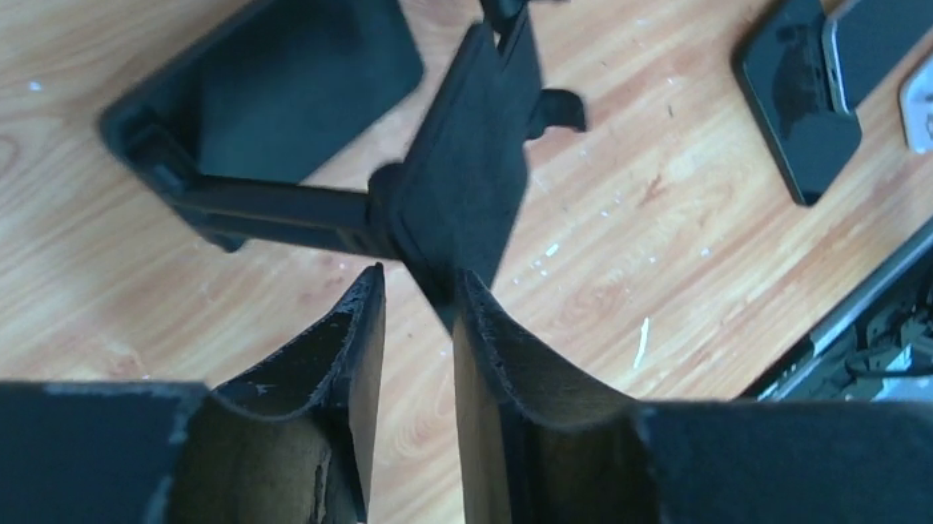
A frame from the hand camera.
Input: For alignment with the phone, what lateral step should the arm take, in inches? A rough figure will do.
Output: Right 12 inches.
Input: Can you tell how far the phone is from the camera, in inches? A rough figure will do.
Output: 15 inches.
